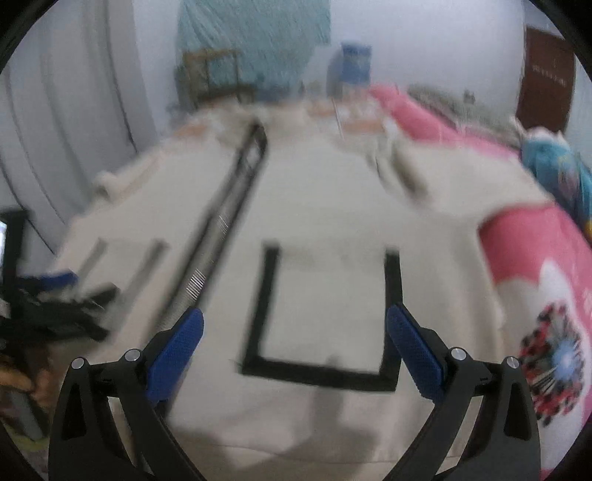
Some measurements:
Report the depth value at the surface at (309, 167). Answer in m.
0.30

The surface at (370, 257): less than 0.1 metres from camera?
no

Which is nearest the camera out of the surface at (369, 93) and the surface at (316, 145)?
surface at (316, 145)

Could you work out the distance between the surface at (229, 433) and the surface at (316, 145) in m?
0.39

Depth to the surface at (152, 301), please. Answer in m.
0.17

